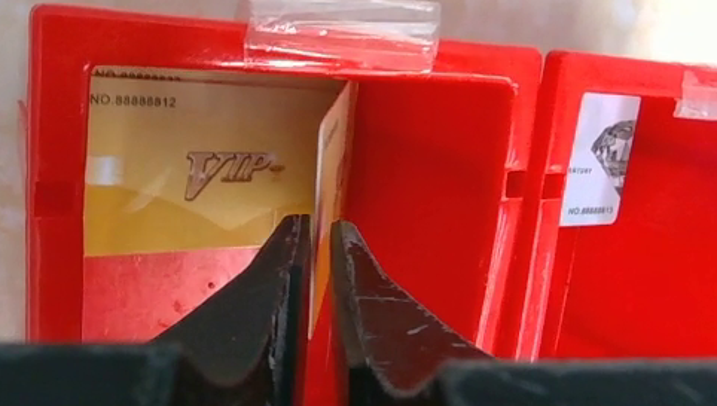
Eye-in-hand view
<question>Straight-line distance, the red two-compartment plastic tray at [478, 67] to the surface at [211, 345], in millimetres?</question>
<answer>102 mm or so.</answer>
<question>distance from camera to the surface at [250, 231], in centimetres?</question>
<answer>Roughly 21.9 cm.</answer>
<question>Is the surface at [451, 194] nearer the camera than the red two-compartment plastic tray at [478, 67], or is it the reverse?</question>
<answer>It's the red two-compartment plastic tray at [478, 67].</answer>
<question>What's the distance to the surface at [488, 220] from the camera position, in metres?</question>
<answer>Somewhere near 0.172 m.</answer>
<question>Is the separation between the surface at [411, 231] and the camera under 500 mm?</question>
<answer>Yes</answer>
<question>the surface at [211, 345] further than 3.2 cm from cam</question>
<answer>Yes</answer>
